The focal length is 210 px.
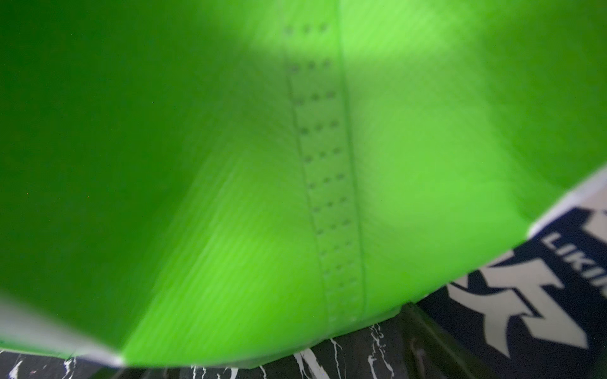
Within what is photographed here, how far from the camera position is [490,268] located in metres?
0.086

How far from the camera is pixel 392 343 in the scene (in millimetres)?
91

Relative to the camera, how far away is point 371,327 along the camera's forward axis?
0.459 ft

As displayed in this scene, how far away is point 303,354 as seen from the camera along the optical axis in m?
0.133

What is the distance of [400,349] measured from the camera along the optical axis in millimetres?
82

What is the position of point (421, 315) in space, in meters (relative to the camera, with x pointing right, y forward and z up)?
(0.045, 0.074, -0.040)

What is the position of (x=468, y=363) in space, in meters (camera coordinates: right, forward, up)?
(0.046, 0.056, -0.042)

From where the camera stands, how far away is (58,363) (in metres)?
0.132

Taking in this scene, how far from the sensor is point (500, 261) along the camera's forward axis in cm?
8.4

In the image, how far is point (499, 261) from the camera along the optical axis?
8.4 cm

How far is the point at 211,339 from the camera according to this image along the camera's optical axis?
0.064 m
